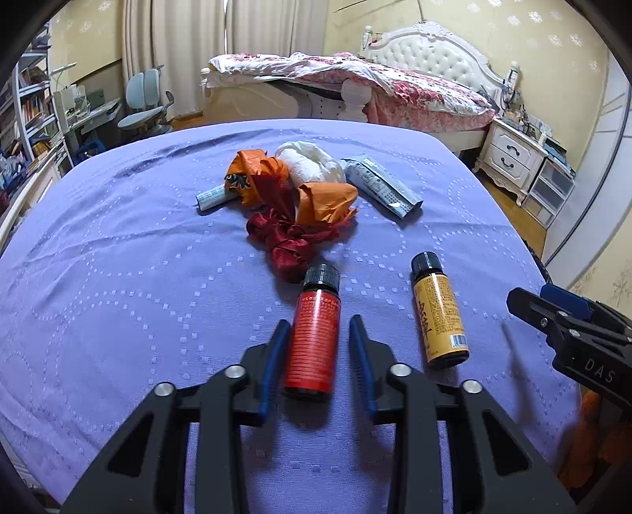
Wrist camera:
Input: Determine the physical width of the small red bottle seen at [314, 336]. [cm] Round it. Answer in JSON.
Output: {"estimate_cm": 2}
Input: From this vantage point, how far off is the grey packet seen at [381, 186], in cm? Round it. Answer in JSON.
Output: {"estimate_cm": 19}
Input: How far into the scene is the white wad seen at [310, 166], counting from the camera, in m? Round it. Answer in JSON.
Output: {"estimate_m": 0.18}
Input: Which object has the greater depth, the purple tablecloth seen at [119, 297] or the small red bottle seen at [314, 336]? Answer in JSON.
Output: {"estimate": "purple tablecloth"}
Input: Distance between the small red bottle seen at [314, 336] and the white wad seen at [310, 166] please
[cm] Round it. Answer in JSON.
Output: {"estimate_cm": 14}
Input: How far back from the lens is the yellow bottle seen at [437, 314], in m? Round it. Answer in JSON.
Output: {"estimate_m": 0.12}
